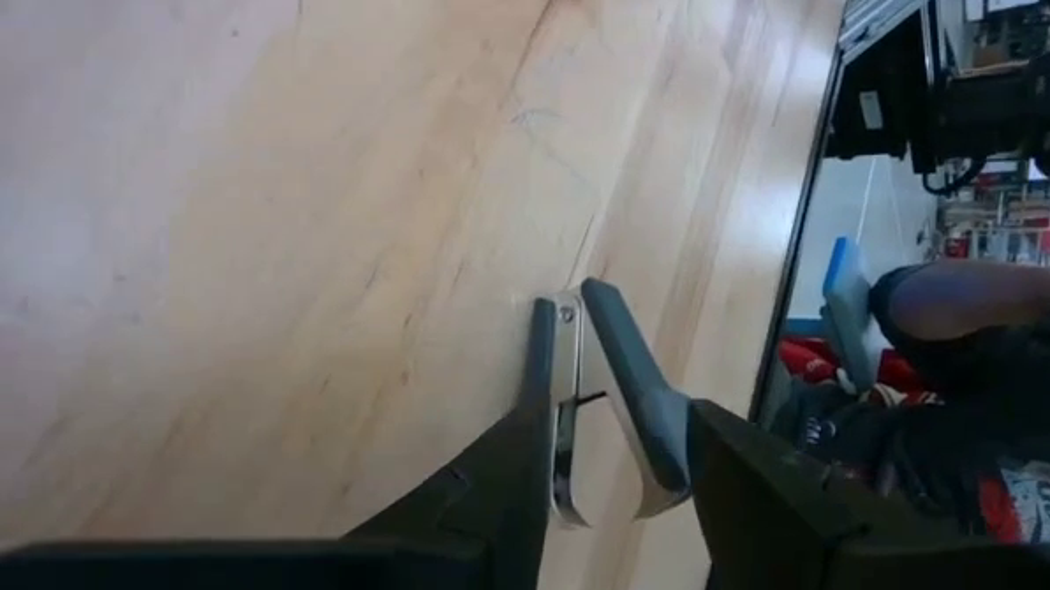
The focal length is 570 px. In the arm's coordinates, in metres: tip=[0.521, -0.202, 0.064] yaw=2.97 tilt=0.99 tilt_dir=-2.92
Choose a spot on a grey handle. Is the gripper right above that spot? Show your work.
Grey handle: pixel (643, 414)
Going straight down, the gripper lands at: (621, 420)
Gap right in the image ≈ -0.001 m
Gap up in the image ≈ 0.002 m
Image right, in the arm's axes = (cos(yaw), sin(yaw)) = (cos(2.97), sin(2.97)) = (-0.985, 0.171)
Image up, in the arm's axes = (-sin(yaw), cos(yaw)) = (-0.171, -0.985)
Move = gap right × image right + gap up × image up = -0.001 × (-0.985, 0.171) + 0.002 × (-0.171, -0.985) = (0.001, -0.002) m
New position = tip + move = (0.521, -0.202) + (0.001, -0.002) = (0.522, -0.204) m
Length of the move = √(0.001² + (-0.002)²) = 0.002 m
Lined up (within 0.02 m)? 0.002 < 0.02, so yes
